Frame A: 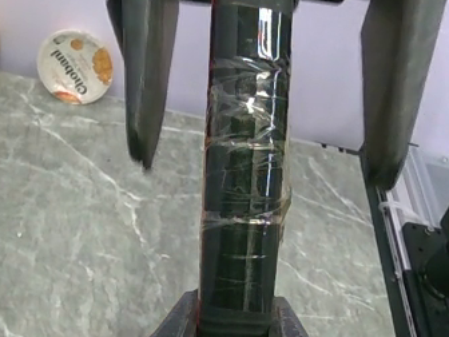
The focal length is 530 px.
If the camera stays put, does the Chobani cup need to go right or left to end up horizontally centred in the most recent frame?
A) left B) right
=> B
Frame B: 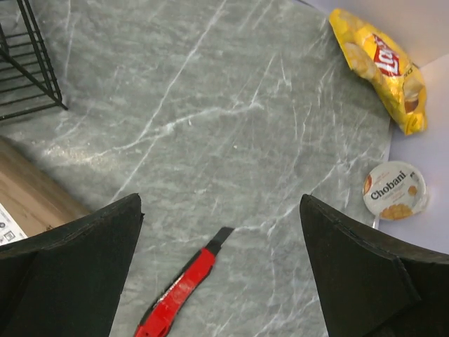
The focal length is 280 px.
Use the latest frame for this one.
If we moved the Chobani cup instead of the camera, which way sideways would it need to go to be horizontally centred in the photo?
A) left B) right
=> A
